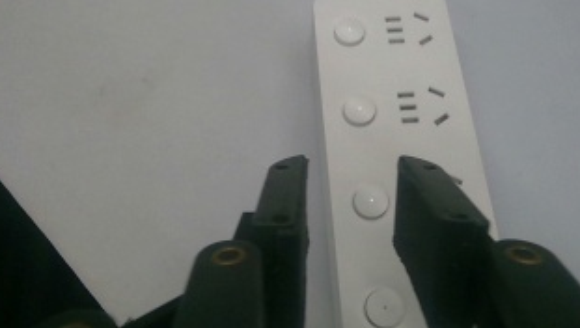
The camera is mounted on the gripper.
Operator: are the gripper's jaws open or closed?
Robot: open
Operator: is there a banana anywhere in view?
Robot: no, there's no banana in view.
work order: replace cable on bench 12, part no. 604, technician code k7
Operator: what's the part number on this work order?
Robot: part no. 604
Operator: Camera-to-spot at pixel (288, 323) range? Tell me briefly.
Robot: 7.8 cm or so.
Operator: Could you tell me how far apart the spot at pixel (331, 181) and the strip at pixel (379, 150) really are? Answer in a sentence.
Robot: It comes to 2.5 cm.
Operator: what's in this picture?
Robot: a white power strip with round buttons lies on a pale surface, with the black jaws of a gripper reaching over it.
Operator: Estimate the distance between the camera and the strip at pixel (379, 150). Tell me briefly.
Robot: 17.3 cm from the camera.
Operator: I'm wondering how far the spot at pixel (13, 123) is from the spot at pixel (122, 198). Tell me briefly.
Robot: Best guess: 7.4 cm.
